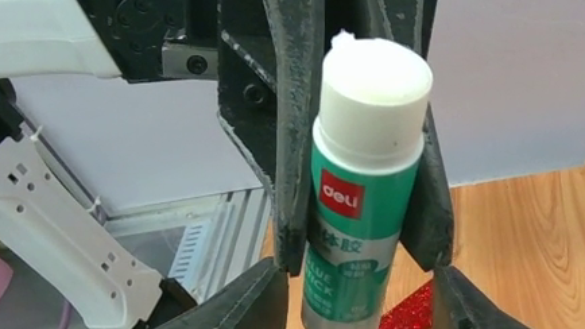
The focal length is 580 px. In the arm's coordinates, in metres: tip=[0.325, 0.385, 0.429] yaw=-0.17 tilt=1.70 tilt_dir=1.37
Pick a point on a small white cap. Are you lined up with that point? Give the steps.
Small white cap: pixel (376, 73)
Spot straight below the gripper: (357, 271)
Gap right in the image ≈ 0.021 m
Gap up in the image ≈ -0.022 m (measured parallel to the ground, though from here the point appears above the landing spot)
Image right, in the arm's axes = (cos(yaw), sin(yaw)) = (cos(-0.17), sin(-0.17)) = (0.986, -0.169)
Image up, in the arm's axes = (-sin(yaw), cos(yaw)) = (0.169, 0.986)
Move = gap right × image right + gap up × image up = 0.021 × (0.986, -0.169) + (-0.022) × (0.169, 0.986) = (0.017, -0.025) m
Target = tip + move = (0.325, 0.385) + (0.017, -0.025) = (0.342, 0.360) m
Length of the move = √(0.017² + (-0.025)²) = 0.030 m
Lined up (within 0.02 m)? 0.030 ≥ 0.02, so no
